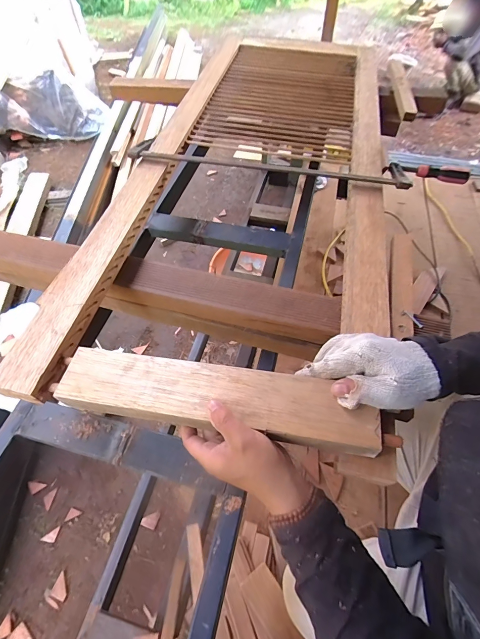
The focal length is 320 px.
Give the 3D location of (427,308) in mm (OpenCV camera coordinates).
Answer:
(610, -35, 1043)

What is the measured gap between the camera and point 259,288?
1.793 feet

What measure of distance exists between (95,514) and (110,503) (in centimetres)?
6.9

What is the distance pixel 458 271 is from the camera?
3.744ft

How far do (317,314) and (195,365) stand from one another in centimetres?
21.8

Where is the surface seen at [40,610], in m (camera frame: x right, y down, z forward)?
(-0.758, 1.107, 1.217)

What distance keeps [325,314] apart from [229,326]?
0.525 feet

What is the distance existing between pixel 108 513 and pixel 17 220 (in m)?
1.939

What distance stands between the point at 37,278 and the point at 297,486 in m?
0.593

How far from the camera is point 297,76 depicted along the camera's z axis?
0.936 m

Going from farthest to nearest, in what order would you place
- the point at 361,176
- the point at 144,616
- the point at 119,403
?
the point at 144,616, the point at 361,176, the point at 119,403

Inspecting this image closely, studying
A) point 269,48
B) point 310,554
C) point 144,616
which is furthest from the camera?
point 144,616

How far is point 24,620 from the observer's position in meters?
1.199

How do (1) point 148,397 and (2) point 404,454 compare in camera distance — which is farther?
(2) point 404,454

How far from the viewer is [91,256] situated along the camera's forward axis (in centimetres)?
51.4

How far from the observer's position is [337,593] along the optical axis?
11.97 inches

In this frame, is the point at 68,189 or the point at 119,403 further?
the point at 68,189

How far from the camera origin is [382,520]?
0.729 m

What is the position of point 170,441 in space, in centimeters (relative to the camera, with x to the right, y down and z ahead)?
(-10.6, 18.6, 48.8)

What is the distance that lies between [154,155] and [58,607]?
1.618m

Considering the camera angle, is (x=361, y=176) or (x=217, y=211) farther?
(x=217, y=211)

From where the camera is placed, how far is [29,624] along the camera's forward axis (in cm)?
119.3

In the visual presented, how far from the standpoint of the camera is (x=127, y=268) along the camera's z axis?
22.04 inches
